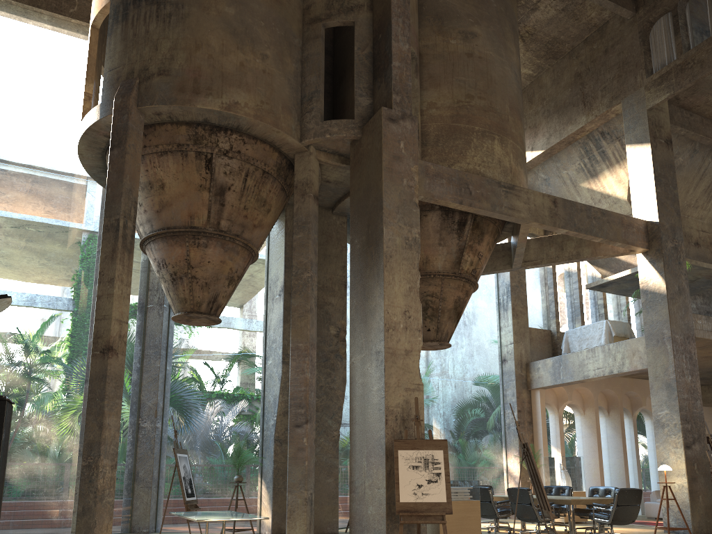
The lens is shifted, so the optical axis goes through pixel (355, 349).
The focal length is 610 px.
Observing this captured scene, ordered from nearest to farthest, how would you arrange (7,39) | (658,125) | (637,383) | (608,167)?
(658,125)
(608,167)
(637,383)
(7,39)

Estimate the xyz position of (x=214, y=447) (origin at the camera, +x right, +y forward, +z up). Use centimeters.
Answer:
(-1004, 4338, -694)

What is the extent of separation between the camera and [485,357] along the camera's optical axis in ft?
201

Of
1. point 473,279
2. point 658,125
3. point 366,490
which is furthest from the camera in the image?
point 658,125

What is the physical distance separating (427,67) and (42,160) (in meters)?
19.6

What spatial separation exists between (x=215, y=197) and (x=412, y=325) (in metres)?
3.79

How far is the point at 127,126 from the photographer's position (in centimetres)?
874

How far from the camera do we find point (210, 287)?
9998 millimetres

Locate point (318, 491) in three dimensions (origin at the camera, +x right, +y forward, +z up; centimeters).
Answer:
(-71, 1164, -270)

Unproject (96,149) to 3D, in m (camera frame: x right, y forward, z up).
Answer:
(-4.28, 10.06, 3.29)

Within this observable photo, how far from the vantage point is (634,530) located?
1246 centimetres

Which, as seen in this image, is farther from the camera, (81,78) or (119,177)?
(81,78)

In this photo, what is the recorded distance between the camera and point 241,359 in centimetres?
5304

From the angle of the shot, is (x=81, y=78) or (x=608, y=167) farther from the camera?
(x=81, y=78)

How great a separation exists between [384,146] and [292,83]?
7.01ft

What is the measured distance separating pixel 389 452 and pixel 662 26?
11744 mm

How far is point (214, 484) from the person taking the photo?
40.4 meters

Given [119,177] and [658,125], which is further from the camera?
[658,125]

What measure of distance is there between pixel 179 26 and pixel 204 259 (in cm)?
344

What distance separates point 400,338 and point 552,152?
10041 millimetres

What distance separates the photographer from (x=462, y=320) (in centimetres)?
6061

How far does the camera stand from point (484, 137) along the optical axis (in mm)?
11297

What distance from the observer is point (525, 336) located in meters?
16.5
